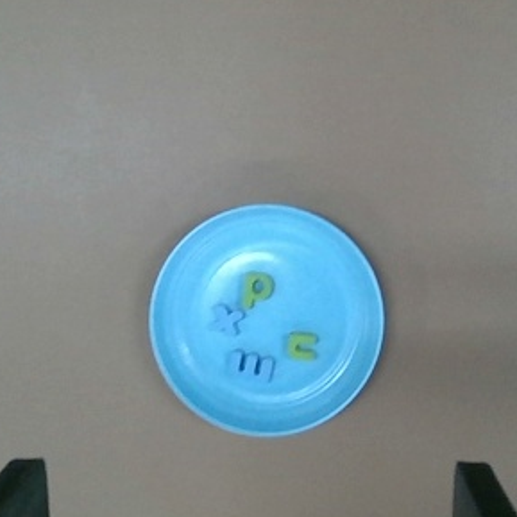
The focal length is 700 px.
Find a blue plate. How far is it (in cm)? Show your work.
Location: (265, 312)
Endpoints: (151, 321), (383, 321)
Apparent size = 383 - 151 = 232 px
Real size: about 19.9 cm
Distance = focal length * real size / apparent size = 700 * 19.9 / 232 = 60.0 cm
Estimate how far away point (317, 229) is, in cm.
59.7
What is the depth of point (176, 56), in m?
0.608
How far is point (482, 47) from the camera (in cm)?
60.6
